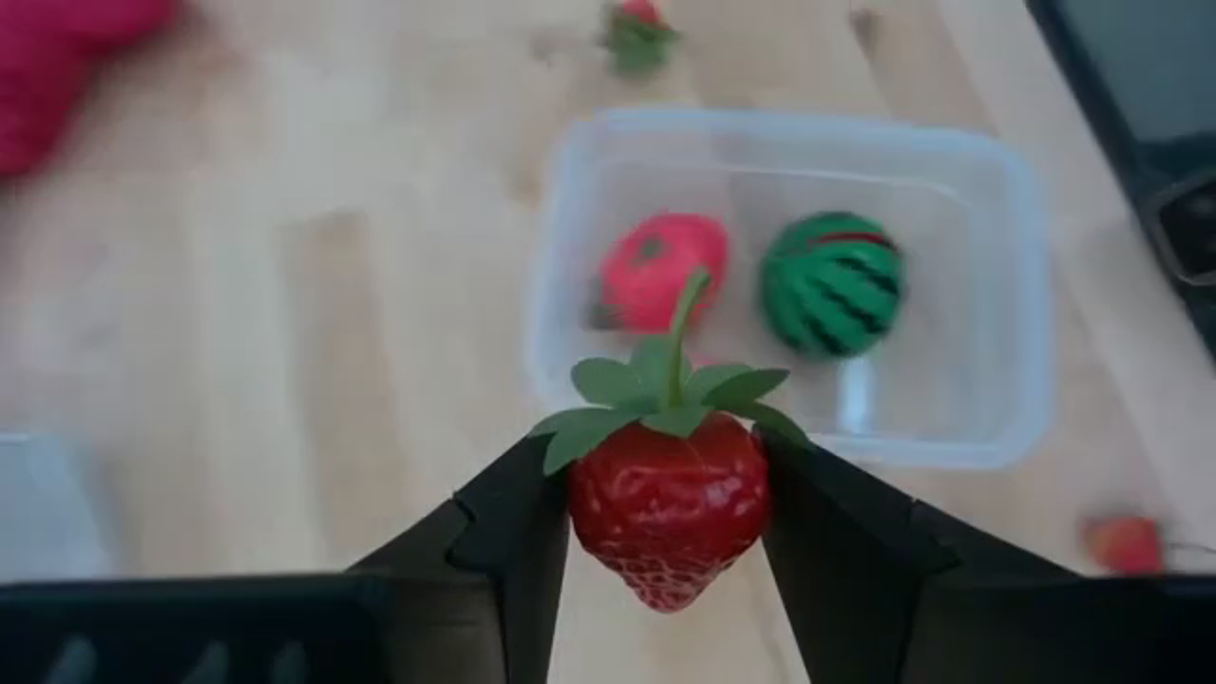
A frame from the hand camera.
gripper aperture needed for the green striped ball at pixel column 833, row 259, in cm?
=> The green striped ball at pixel column 833, row 259: about 5.6 centimeters.
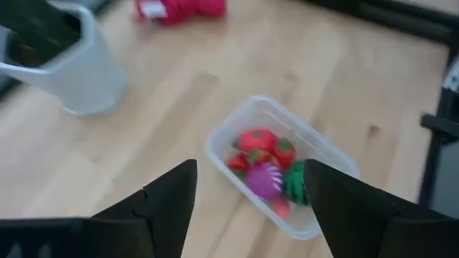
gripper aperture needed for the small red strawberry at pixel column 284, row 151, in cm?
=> The small red strawberry at pixel column 284, row 151: about 3.4 centimeters.
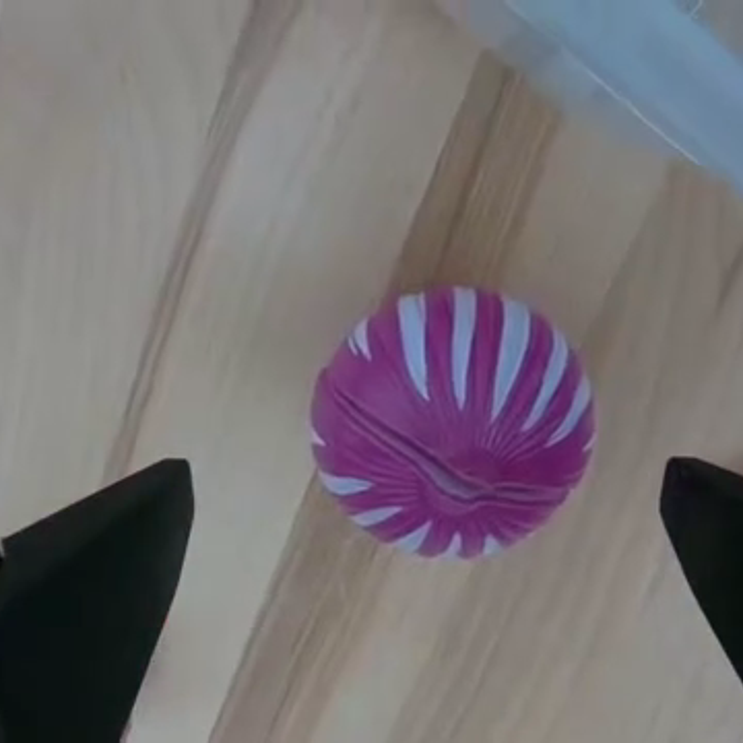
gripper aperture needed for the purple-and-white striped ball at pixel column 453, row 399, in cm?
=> The purple-and-white striped ball at pixel column 453, row 399: about 5.4 centimeters.
